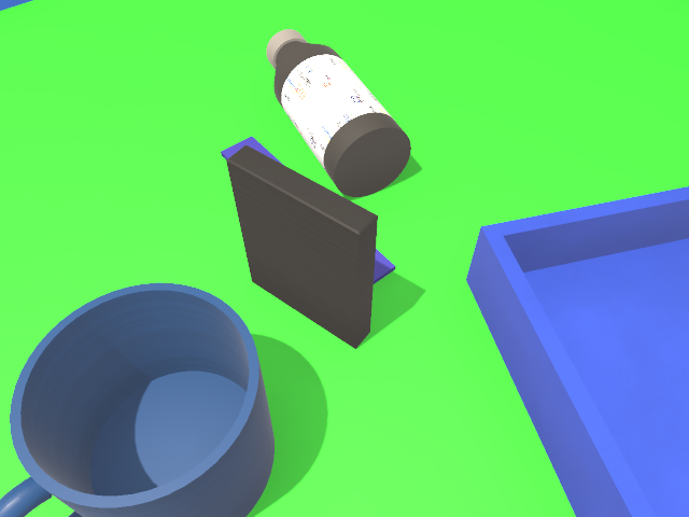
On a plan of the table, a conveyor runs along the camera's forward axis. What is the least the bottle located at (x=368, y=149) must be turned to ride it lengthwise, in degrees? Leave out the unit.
26
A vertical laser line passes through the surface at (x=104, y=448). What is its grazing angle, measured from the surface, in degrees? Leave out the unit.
90
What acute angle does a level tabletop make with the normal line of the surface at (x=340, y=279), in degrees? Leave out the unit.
0
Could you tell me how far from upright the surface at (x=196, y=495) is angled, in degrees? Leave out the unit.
1
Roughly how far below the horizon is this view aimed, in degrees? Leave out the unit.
52
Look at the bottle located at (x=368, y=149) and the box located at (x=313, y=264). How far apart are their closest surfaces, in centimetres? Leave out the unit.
6.0
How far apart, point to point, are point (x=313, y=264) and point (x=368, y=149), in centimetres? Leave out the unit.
10.0
